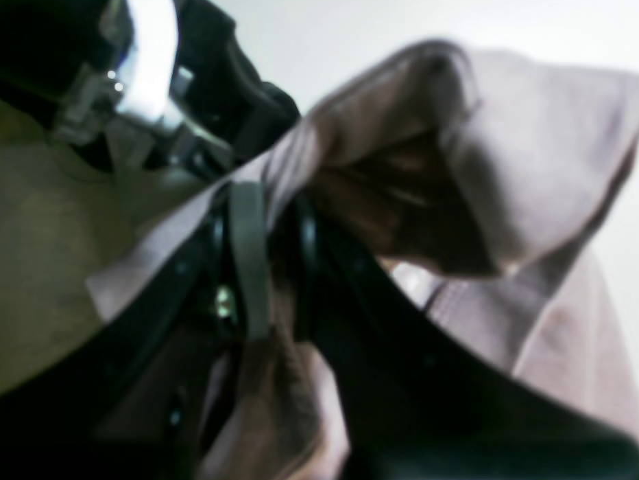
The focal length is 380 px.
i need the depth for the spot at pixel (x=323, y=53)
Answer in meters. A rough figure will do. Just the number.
0.19

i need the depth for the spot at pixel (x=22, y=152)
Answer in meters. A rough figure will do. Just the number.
0.93

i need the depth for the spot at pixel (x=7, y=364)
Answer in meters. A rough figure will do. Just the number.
0.92

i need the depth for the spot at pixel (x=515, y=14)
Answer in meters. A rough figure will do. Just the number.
0.19

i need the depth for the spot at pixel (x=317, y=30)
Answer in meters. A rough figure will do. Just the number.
0.19

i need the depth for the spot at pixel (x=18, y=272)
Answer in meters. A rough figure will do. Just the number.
0.93

